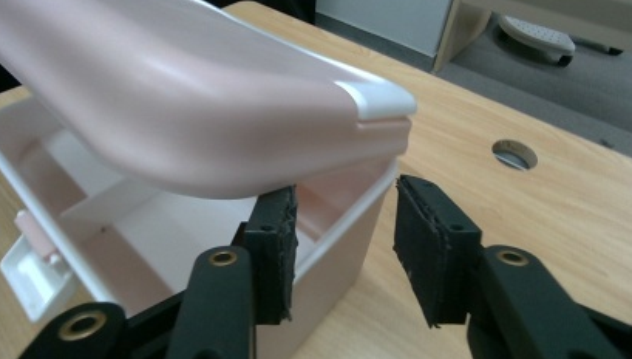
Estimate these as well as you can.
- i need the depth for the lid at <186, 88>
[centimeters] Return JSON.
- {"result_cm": 7.9}
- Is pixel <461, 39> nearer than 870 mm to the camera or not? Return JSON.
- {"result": false}
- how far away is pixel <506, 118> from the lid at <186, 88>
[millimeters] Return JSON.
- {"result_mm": 443}
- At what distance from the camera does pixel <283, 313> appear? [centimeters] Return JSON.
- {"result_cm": 7.7}
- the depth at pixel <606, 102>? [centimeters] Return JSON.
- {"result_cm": 142.3}
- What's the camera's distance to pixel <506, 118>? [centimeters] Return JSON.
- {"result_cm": 42.3}
